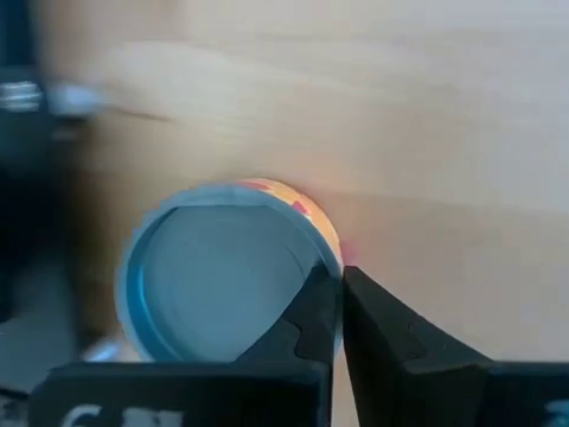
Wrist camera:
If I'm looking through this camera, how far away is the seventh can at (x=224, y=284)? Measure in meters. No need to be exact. Approximately 0.12 m
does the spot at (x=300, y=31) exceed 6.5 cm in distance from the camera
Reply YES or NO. YES
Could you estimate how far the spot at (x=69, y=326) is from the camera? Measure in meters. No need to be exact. Approximately 0.15 m
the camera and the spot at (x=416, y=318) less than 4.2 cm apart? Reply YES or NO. NO
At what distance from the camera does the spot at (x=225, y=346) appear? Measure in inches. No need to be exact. Approximately 5 in
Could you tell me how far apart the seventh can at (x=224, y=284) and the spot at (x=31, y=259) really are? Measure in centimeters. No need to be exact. Approximately 7 cm
